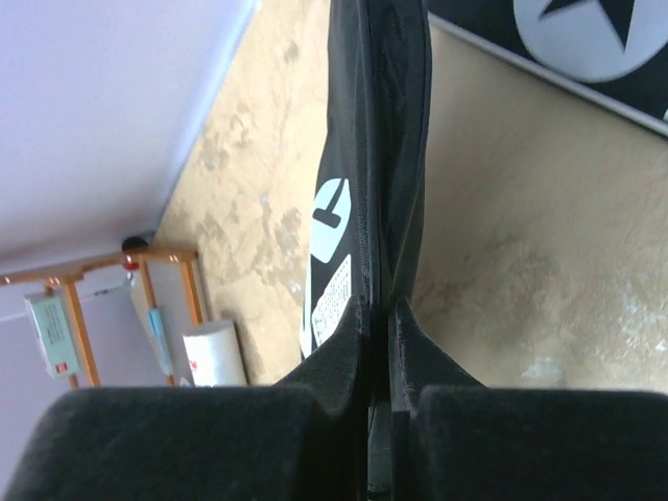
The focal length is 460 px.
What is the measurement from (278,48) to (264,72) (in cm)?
3.2

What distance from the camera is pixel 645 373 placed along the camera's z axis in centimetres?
25.1

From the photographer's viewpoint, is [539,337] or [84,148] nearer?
[539,337]

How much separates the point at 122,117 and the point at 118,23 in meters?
0.128

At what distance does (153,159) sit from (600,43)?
21.85 inches

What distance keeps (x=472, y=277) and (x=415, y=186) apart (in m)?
0.211

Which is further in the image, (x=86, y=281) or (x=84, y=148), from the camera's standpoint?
(x=86, y=281)

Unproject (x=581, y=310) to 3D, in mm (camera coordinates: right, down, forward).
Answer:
(158, 38, 273)

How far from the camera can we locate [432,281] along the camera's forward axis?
36.1cm

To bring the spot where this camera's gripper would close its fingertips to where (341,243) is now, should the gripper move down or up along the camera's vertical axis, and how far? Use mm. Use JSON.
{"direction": "up", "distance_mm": 20}

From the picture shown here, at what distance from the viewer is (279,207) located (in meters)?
0.498

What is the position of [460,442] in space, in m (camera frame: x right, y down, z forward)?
(0.009, 0.014, 0.031)

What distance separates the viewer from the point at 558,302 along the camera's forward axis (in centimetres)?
28.4

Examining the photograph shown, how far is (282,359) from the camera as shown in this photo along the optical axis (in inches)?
22.20

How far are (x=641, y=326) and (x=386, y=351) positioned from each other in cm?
23.0

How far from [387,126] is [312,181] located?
0.313m

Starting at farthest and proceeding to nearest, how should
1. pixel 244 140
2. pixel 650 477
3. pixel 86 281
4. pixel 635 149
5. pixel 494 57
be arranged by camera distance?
pixel 86 281 > pixel 244 140 > pixel 494 57 > pixel 635 149 > pixel 650 477

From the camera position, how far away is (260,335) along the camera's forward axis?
590 mm

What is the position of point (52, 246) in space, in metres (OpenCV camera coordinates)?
(-0.406, -0.005, 0.704)

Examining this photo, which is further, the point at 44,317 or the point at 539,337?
the point at 44,317

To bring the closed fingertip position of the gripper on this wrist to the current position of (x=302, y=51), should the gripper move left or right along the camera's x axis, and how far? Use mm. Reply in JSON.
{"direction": "left", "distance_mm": 43}

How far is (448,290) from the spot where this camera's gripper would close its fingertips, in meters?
0.216

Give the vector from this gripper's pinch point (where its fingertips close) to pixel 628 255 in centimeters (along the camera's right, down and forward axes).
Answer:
(15.6, -1.5, 9.7)

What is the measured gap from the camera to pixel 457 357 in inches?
14.05

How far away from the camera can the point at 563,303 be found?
0.923ft

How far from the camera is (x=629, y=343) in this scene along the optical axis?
0.835 feet

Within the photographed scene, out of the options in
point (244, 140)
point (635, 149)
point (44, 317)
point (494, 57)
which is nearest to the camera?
point (635, 149)
